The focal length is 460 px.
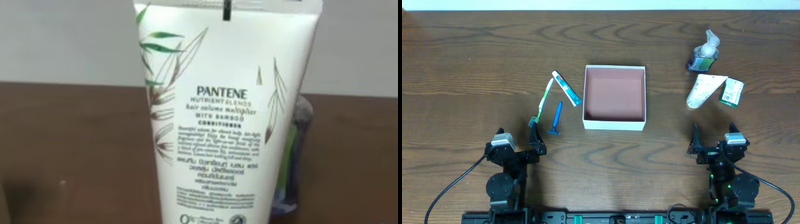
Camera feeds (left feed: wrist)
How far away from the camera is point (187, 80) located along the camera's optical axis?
0.197 m

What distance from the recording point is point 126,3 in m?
0.582

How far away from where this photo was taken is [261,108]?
0.643 feet

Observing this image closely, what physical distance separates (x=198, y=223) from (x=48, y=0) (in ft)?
1.507

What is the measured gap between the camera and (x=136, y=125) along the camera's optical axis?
1.744ft

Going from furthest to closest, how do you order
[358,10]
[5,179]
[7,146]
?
[358,10], [7,146], [5,179]

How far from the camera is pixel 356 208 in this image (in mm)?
403

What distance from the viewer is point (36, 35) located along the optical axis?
606 millimetres

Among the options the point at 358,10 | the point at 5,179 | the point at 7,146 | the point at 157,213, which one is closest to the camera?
the point at 157,213

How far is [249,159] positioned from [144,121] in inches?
13.68

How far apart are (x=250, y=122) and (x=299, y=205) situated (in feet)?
0.756

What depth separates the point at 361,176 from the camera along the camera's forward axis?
0.448 metres

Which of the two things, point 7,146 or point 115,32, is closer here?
point 7,146

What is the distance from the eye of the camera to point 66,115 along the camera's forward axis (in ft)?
1.798

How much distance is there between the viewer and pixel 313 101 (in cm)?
60.4

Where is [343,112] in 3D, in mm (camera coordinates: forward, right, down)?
(576, 182, 2)

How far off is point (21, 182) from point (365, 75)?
0.448 metres

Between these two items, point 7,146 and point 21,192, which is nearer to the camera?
point 21,192

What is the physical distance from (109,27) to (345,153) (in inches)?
13.03

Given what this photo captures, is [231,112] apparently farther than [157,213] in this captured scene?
No

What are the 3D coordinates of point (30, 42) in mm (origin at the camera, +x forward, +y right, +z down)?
(610, -226, -92)

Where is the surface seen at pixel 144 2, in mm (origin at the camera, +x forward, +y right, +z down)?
(194, -23, -46)

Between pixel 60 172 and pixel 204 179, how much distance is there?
0.876 ft
